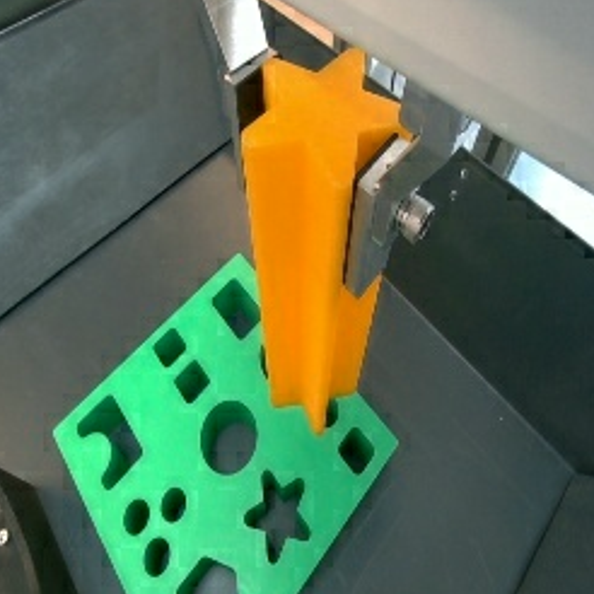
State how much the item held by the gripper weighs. Can't tell from the photo.
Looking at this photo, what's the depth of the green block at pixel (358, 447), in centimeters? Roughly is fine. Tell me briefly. The green block at pixel (358, 447) has a depth from the camera of 37 centimetres.
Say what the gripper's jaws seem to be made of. They seem to be made of metal.
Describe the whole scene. A metal gripper holds a tall orange star-shaped block above a green board with cutouts of various shapes, including round, square and star-shaped holes. The board rests on a dark grey surface with dark walls around it.
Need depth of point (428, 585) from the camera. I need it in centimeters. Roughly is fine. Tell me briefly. The camera sees point (428, 585) at a depth of 34 centimetres.
